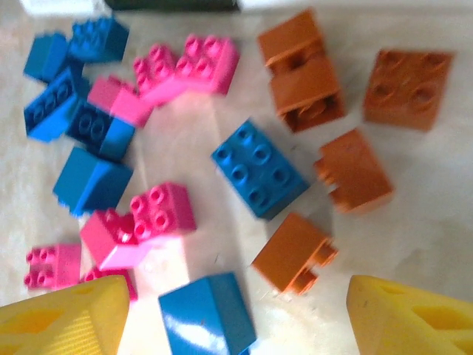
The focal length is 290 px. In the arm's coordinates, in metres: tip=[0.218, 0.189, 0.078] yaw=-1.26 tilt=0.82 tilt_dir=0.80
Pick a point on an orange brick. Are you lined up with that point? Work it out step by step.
Orange brick: at (298, 247)
Going straight down, the gripper lands at: (276, 281)
Error right in the image ≈ 0.011 m
Error up in the image ≈ 0.014 m
Image right, in the arm's axes = (cos(yaw), sin(yaw)) = (cos(-1.26), sin(-1.26)) = (0.306, -0.952)
Image up, in the arm's axes = (-sin(yaw), cos(yaw)) = (0.952, 0.306)
Move = error right * image right + error up * image up = 0.011 * (0.306, -0.952) + 0.014 * (0.952, 0.306) = (0.017, -0.006) m
New position = tip + move = (0.218, 0.189) + (0.017, -0.006) = (0.235, 0.183) m
Distance to move = sqrt(0.017^2 + (-0.006)^2) = 0.018 m
Lined up (within 0.02 m)? 0.018 < 0.02, so yes
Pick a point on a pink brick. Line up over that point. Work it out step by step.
Pink brick: at (55, 264)
Going straight down, the gripper lands at: (276, 281)
Error right in the image ≈ -0.169 m
Error up in the image ≈ 0.004 m
Image right, in the arm's axes = (cos(yaw), sin(yaw)) = (cos(-1.26), sin(-1.26)) = (0.306, -0.952)
Image up, in the arm's axes = (-sin(yaw), cos(yaw)) = (0.952, 0.306)
Move = error right * image right + error up * image up = -0.169 * (0.306, -0.952) + 0.004 * (0.952, 0.306) = (-0.048, 0.162) m
New position = tip + move = (0.218, 0.189) + (-0.048, 0.162) = (0.170, 0.351) m
Distance to move = sqrt((-0.048)^2 + 0.162^2) = 0.169 m
Lined up already (within 0.02 m)? 0.169 >= 0.02, so no
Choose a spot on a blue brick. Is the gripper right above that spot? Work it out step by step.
Blue brick: at (261, 175)
Going straight down, the gripper lands at: (276, 281)
Error right in the image ≈ -0.009 m
Error up in the image ≈ 0.051 m
Image right, in the arm's axes = (cos(yaw), sin(yaw)) = (cos(-1.26), sin(-1.26)) = (0.306, -0.952)
Image up, in the arm's axes = (-sin(yaw), cos(yaw)) = (0.952, 0.306)
Move = error right * image right + error up * image up = -0.009 * (0.306, -0.952) + 0.051 * (0.952, 0.306) = (0.046, 0.024) m
New position = tip + move = (0.218, 0.189) + (0.046, 0.024) = (0.264, 0.213) m
Distance to move = sqrt(0.046^2 + 0.024^2) = 0.052 m
Lined up (within 0.02 m)? 0.052 >= 0.02, so no
